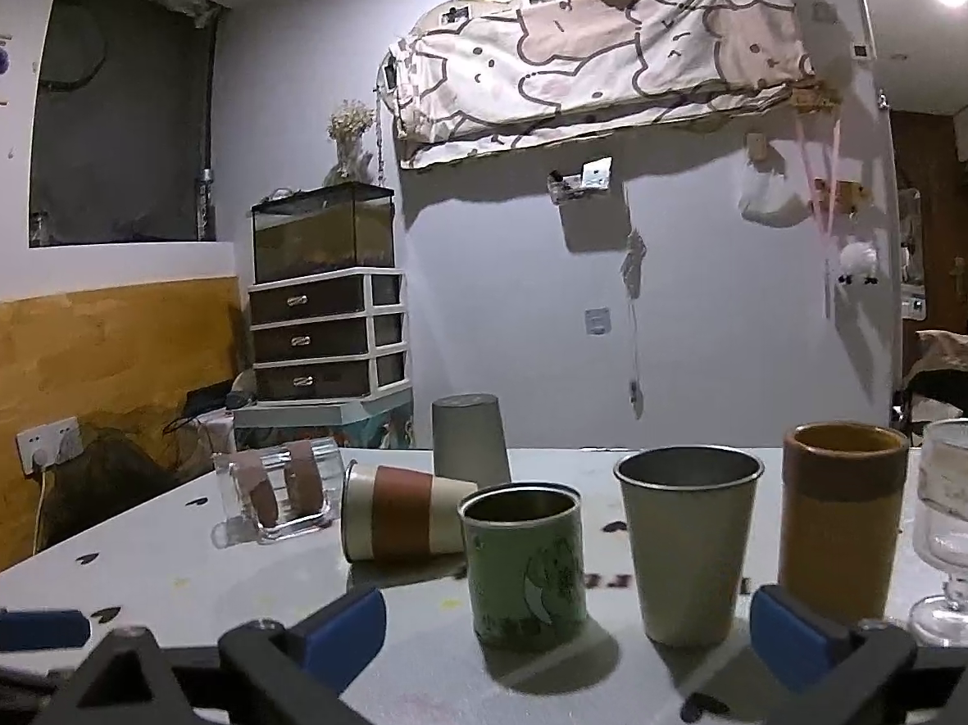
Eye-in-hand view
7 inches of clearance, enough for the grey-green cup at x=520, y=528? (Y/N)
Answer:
Y
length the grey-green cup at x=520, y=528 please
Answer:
4.2 inches
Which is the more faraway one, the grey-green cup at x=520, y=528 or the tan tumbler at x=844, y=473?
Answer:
The grey-green cup
